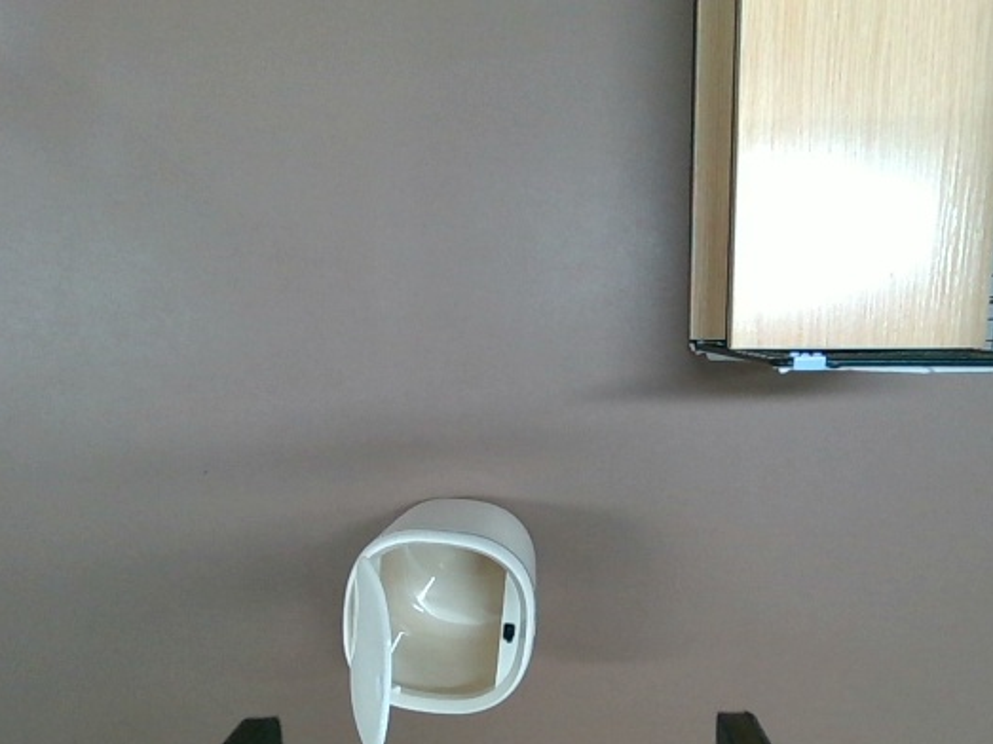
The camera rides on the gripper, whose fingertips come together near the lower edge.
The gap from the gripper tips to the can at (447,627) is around 0.43m.
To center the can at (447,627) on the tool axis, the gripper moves 0.08m left and 0.13m down.
